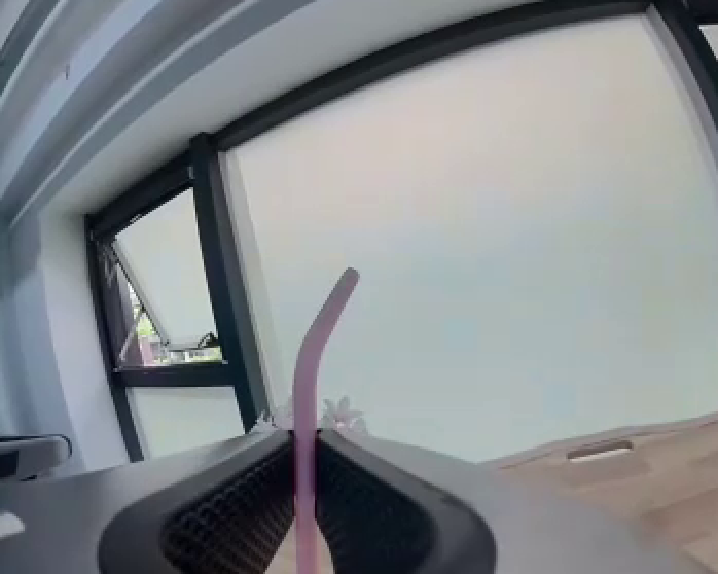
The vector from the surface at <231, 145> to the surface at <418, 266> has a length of 0.817 m.
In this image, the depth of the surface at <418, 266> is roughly 0.899 m.
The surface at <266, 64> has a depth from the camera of 0.750 m.
